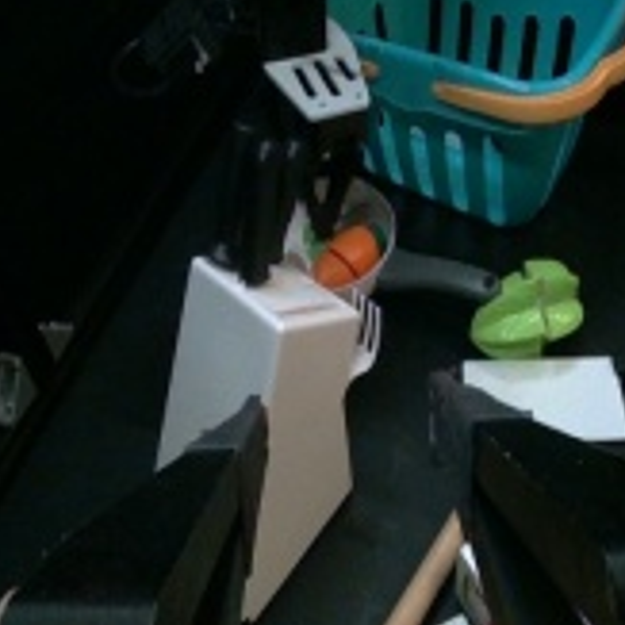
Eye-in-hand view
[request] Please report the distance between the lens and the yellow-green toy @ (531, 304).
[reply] Estimated at 361 mm.
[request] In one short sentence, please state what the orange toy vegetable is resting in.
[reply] The orange toy vegetable is resting in a small pan with a grey handle.
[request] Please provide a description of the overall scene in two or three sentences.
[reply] The photograph shows a dark surface holding several kitchen-themed items, including a white block with black handles protruding from its top, a green object and a teal basket with an orange handle. Behind the block is a small container with an orange item inside. Two dark gripper fingers extend into view from the lower edge.
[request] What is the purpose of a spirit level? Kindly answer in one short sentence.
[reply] A spirit level is used to check whether a surface is horizontal or vertical.
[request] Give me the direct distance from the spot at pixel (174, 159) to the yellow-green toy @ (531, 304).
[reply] Around 309 mm.
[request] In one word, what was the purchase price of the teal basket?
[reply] Unknown
